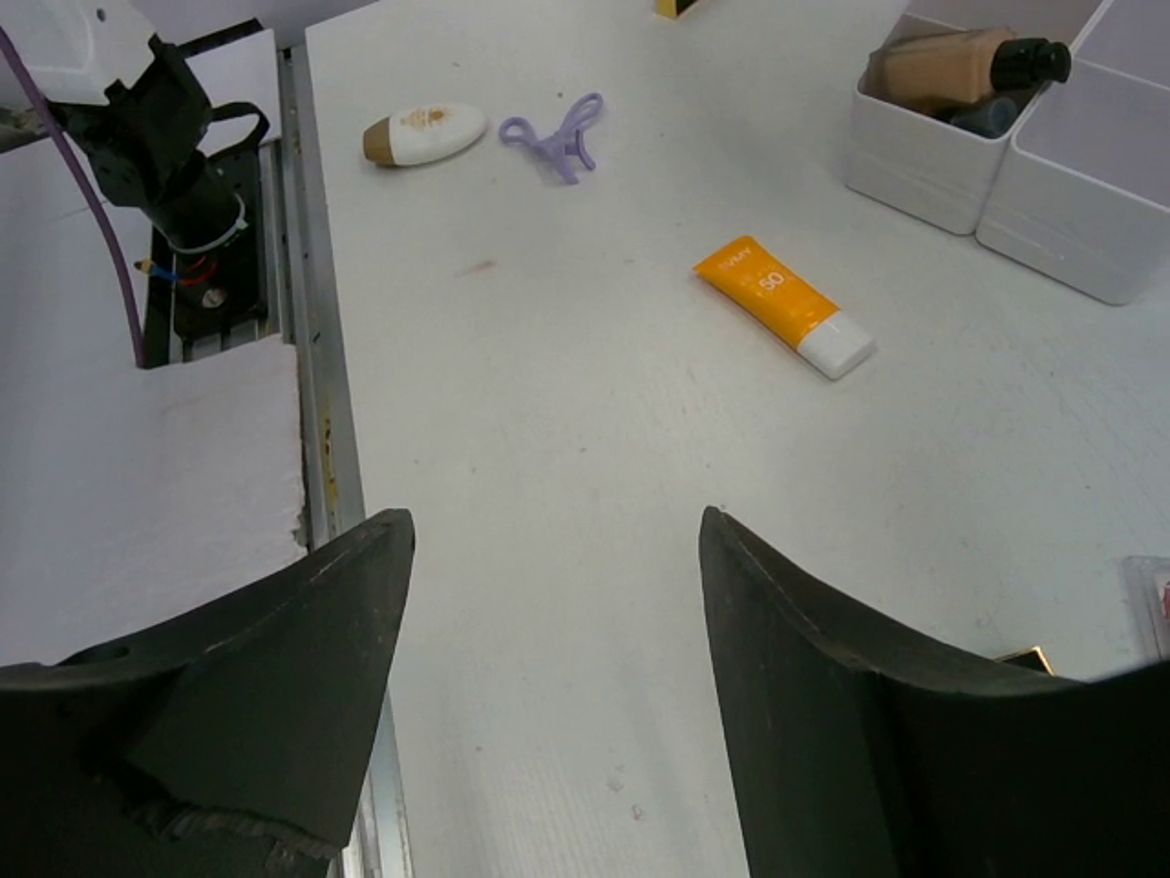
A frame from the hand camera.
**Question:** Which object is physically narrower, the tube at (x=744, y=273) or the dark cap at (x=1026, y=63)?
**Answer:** the dark cap

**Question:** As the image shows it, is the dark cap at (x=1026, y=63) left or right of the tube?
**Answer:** right

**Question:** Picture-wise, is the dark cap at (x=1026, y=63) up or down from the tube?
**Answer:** up

